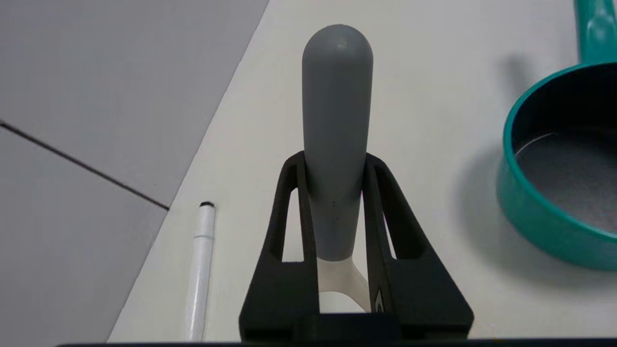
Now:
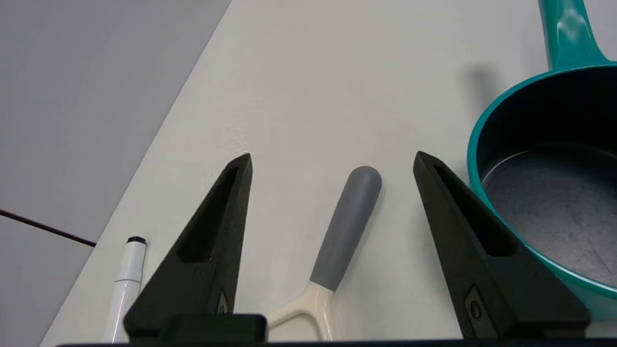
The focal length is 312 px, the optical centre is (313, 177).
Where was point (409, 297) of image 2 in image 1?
[447, 252]
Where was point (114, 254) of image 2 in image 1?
[190, 216]
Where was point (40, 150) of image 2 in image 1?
[133, 127]
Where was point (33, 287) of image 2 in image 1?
[129, 240]
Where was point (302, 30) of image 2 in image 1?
[345, 19]
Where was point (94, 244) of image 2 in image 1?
[168, 208]
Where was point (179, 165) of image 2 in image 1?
[237, 142]
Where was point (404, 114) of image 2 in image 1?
[442, 99]
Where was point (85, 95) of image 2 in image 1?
[163, 80]
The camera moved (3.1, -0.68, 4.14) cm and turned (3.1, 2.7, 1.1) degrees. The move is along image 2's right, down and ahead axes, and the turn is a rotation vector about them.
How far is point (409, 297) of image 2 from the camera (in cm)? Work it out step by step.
Same point in image 1: (447, 252)
Lens distortion: small
Corrected for the turn = (447, 252) rotated by (-3.1, -2.7, -1.1) degrees = (433, 266)
Disparity in y = 266 - 297 = -31 px
Pixels from centre = 266 - 177 = 89 px
Depth = (focal length · move down - pixels from centre · move ahead) / disparity = (312 · (-0.68) - 89 · 4.14) / (-31) = (-212.16 - 368.46) / (-31) = -580.62 / (-31) = 18.7 cm
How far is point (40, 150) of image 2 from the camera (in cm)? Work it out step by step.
Same point in image 1: (133, 127)
Lens distortion: small
Corrected for the turn = (133, 127) rotated by (-3.1, -2.7, -1.1) degrees = (113, 147)
Disparity in x = 113 - 40 = 73 px
Pixels from centre = 113 - 313 = -200 px
Depth = (focal length · move right - pixels from centre · move ahead) / disparity = (312 · 3.1 - (-200) · 4.14) / 73 = (967.2 - (-828)) / 73 = 1795.2 / 73 = 24.6 cm
